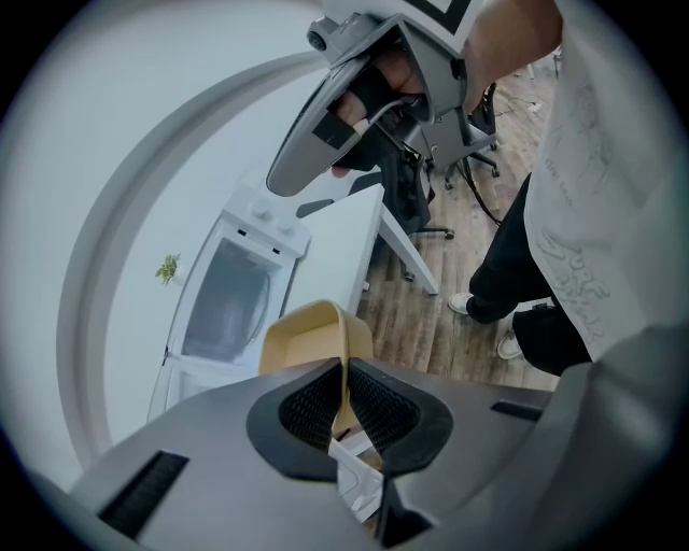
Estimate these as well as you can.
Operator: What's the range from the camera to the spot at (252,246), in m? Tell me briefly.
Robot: 0.382 m, roughly.
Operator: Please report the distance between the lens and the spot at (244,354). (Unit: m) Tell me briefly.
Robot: The spot at (244,354) sits about 0.415 m away.
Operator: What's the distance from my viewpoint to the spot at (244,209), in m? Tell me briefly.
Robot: The spot at (244,209) sits about 0.341 m away.
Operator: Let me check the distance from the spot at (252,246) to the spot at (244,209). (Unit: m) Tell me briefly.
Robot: Estimated: 0.096 m.
